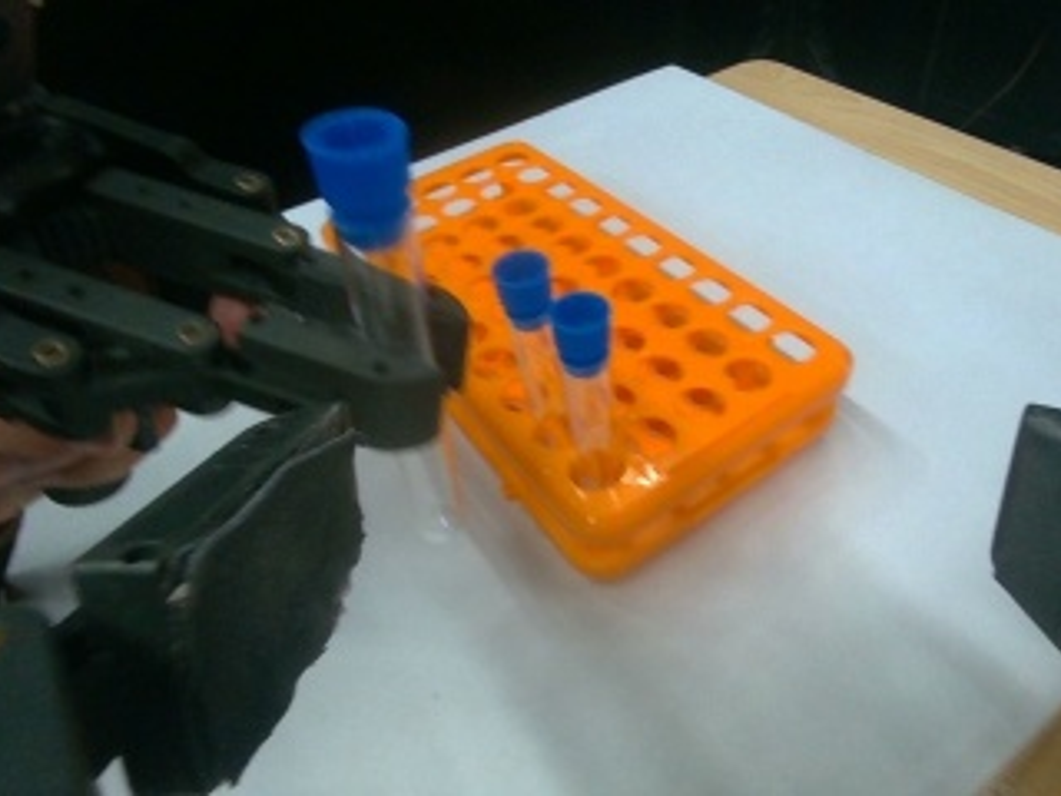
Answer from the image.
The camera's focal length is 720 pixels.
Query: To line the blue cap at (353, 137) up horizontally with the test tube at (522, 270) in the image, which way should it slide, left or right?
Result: right
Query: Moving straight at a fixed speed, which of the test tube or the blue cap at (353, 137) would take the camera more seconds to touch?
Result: the test tube
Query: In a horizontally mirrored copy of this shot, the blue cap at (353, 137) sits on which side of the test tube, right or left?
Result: right
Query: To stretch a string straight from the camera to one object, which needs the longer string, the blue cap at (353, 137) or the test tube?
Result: the test tube
